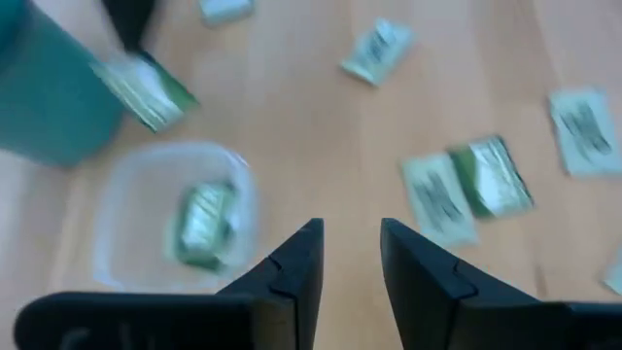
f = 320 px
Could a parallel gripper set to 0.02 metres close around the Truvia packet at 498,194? Nope
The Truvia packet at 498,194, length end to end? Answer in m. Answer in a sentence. At full length, the Truvia packet at 498,194 measures close to 0.052 metres.
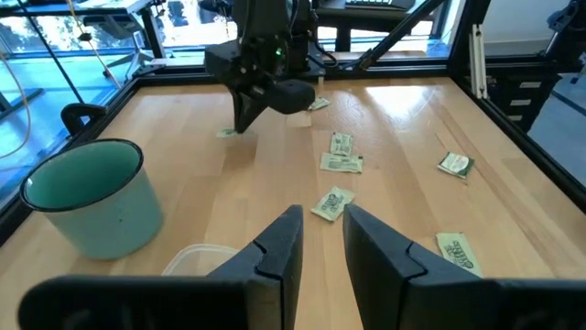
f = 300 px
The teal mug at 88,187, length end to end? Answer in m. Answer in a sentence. At full length, the teal mug at 88,187 measures close to 0.131 metres.
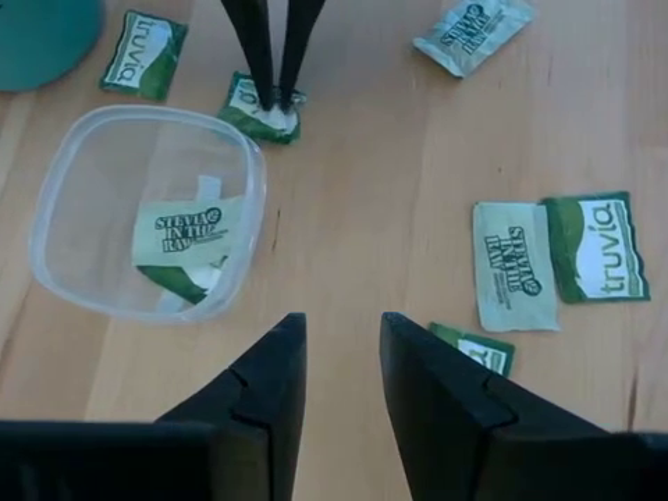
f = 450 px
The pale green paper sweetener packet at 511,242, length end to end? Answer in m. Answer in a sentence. At full length, the pale green paper sweetener packet at 511,242 measures close to 0.059 metres.
